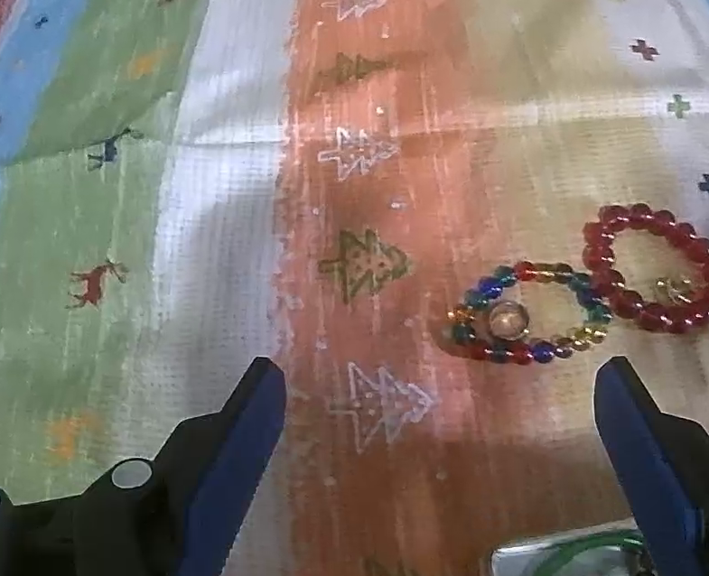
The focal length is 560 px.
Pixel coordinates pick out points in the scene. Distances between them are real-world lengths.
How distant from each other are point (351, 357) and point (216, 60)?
21.5cm

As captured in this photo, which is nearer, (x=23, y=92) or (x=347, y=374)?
(x=347, y=374)

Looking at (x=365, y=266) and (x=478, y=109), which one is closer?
(x=365, y=266)

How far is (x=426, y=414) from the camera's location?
22.4 cm

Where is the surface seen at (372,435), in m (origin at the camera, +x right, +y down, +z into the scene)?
(0.006, 0.060, 0.220)

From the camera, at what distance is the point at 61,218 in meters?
0.283

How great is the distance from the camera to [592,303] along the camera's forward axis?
239 mm

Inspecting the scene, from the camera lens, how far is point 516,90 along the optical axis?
29.6 cm

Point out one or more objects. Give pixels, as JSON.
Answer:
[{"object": "multicolour bead bracelet", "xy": [531, 313]}, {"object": "red bead bracelet", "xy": [660, 282]}]

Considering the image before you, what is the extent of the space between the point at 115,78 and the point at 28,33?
149 millimetres

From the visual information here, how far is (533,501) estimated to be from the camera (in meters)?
0.205

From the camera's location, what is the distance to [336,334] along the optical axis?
0.795 ft

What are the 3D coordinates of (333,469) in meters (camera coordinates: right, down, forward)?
(-0.010, 0.072, 0.213)

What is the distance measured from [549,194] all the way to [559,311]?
0.065 meters

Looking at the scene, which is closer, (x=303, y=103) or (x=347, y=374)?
(x=347, y=374)

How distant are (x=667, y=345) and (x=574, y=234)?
0.234 ft

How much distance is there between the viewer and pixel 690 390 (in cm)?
21.5

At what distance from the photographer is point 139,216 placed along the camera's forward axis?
0.277 meters
